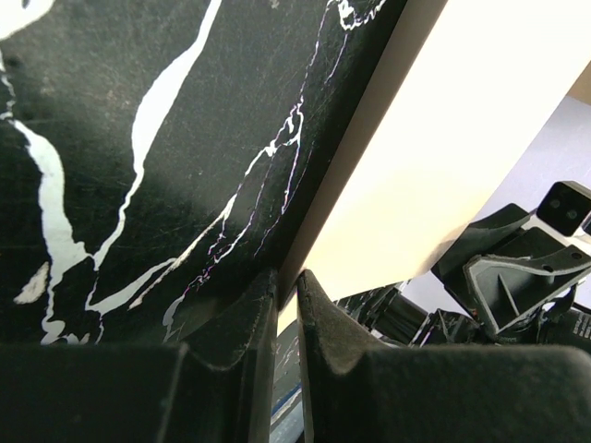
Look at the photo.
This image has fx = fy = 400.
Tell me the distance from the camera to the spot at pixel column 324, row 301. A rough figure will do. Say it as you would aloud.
Ten centimetres.
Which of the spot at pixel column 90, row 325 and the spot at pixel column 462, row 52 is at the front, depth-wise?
The spot at pixel column 90, row 325.
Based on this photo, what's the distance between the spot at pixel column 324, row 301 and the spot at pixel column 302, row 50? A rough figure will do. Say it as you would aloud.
Six centimetres.
